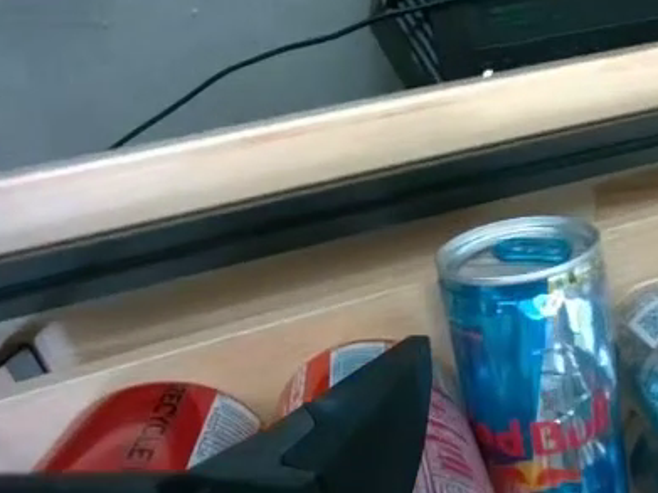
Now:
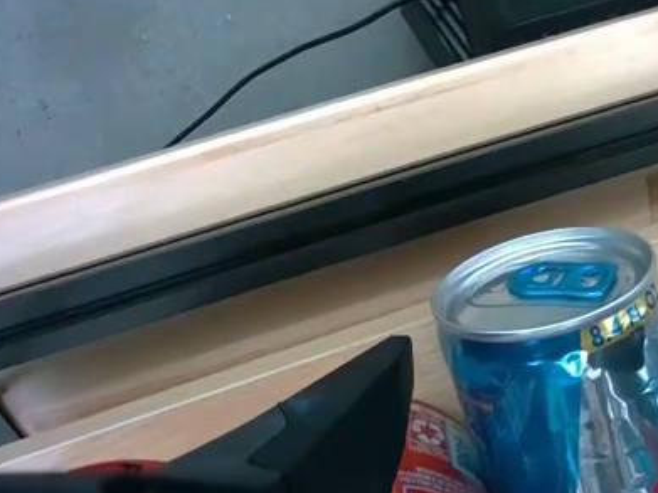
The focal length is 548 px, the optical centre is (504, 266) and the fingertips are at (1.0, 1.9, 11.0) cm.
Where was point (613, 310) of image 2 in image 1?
[569, 267]
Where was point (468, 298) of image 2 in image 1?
[463, 261]
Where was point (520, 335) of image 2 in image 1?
[505, 280]
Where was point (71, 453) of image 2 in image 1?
[95, 384]
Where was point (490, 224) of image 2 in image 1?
[471, 213]
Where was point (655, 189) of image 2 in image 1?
[600, 195]
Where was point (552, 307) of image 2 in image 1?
[526, 266]
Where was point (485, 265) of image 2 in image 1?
[475, 239]
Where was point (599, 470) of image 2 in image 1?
[556, 384]
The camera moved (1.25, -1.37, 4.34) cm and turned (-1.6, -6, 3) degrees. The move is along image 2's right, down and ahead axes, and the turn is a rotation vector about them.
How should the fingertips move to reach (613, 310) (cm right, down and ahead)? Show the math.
Match in image 1: (569, 267)
Lens distortion: small
With the camera's turn undone = (569, 267) rotated by (1.6, 6, -3) degrees = (628, 247)
Parallax in y = 247 - 310 = -63 px
Pixels from centre = 247 - 266 = -19 px
Depth = (focal length × move down - pixels from centre × move ahead) / parallax = (548 × (-1.37) - (-19) × 4.34) / (-63) = (-750.76 - (-82.46)) / (-63) = -668.3 / (-63) = 10.6 cm
Right of the camera = (x - centre x) × depth / focal length = (613 - 504) × 10.6 / 548 = 2.1 cm
Down from the camera = (y - centre y) × depth / focal length = (310 - 266) × 10.6 / 548 = 0.9 cm
Offset = (right, down, depth) - fingertips = (2.1, 0.9, 10.6) - (1.0, 1.9, 11.0) = (1.1, -1.0, -0.4) cm
Between the fingers? maybe
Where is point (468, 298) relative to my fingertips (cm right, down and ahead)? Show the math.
Match in image 1: (463, 261)
Lens distortion: small
With the camera's turn undone = (463, 261) rotated by (1.6, 6, -3) degrees = (520, 246)
Parallax in x = 520 - 468 = 52 px
Pixels from centre = 520 - 504 = 16 px
Depth = (focal length × move right - pixels from centre × move ahead) / parallax = (548 × 1.25 - 16 × 4.34) / 52 = (685 - 69.44) / 52 = 615.56 / 52 = 11.8 cm
Right of the camera = (x - centre x) × depth / focal length = (468 - 504) × 11.8 / 548 = -0.8 cm
Down from the camera = (y - centre y) × depth / focal length = (298 - 266) × 11.8 / 548 = 0.7 cm
Offset = (right, down, depth) - fingertips = (-0.8, 0.7, 11.8) - (1.0, 1.9, 11.0) = (-1.8, -1.2, 0.8) cm
Between the fingers? maybe
